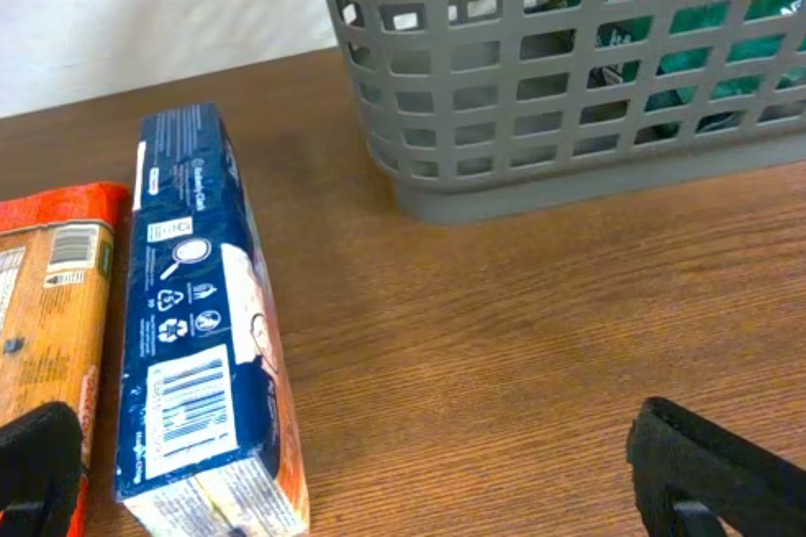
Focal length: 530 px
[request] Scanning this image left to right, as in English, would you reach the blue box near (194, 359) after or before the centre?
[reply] before
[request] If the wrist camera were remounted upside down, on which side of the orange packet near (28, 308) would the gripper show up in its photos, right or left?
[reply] left
